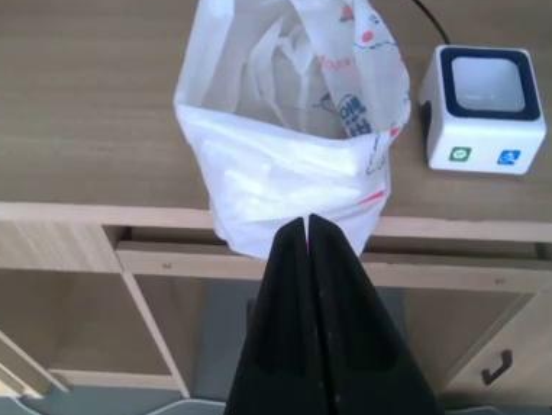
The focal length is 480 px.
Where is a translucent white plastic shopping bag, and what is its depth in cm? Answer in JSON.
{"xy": [293, 90], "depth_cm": 54.7}
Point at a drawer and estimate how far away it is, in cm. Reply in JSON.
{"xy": [45, 245], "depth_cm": 54.7}
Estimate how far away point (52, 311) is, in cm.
100.0
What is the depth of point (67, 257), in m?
0.563
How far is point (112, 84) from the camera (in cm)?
56.2
